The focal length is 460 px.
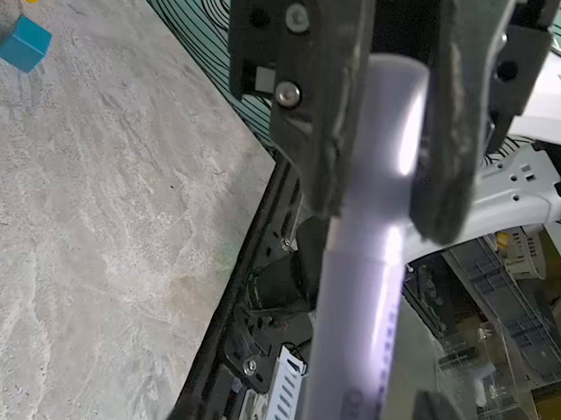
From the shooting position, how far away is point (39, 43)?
1.359ft

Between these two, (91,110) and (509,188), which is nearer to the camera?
(509,188)

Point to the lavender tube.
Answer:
[351, 308]

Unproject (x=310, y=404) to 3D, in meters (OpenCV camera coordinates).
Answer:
(0.007, 0.039, 0.105)

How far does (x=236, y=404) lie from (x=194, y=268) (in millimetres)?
130

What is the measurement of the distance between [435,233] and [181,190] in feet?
1.51

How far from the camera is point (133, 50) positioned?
558 millimetres

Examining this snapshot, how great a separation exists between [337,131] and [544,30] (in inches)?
3.87

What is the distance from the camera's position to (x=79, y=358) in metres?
0.37

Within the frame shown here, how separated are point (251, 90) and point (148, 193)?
0.36m

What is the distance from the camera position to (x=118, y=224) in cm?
44.4

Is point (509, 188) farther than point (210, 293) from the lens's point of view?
No

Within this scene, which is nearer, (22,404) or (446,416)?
(446,416)

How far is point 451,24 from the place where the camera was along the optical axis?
9.5cm

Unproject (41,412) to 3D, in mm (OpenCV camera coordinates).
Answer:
(-158, 123, 334)

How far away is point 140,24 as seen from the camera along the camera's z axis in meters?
0.59

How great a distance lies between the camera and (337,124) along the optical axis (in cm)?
8.8

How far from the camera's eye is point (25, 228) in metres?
0.37
